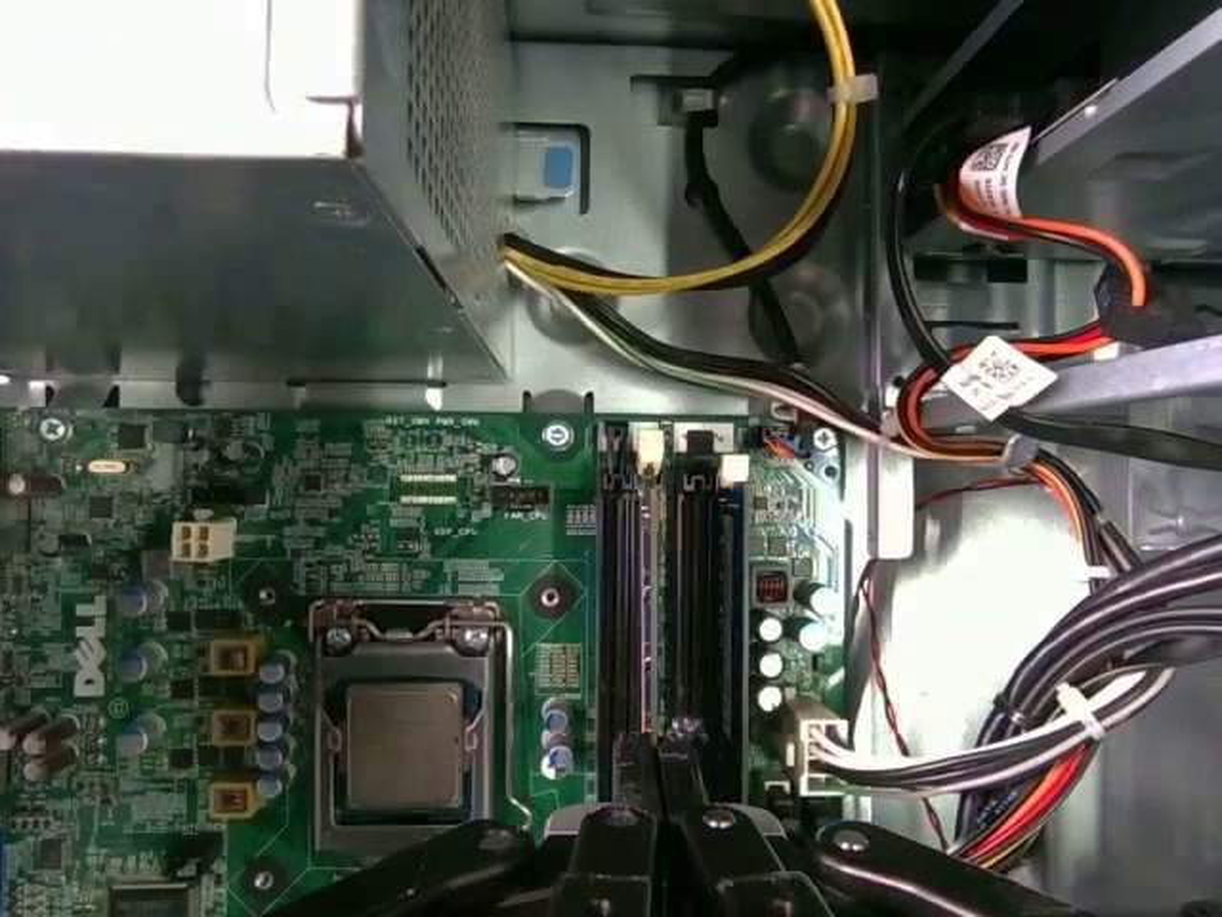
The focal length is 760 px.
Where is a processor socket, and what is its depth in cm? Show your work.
Location: (405, 734)
Edge pixels: (402, 682), (402, 812)
Apparent size = 812 - 682 = 130 px
Real size: about 3.4 cm
Depth = focal length * real size / apparent size = 760 * 3.4 / 130 = 19.9 cm
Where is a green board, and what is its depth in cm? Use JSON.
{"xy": [556, 497], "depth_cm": 20.5}
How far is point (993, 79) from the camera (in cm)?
16.6
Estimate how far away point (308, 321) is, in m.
0.131
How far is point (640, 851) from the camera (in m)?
0.092
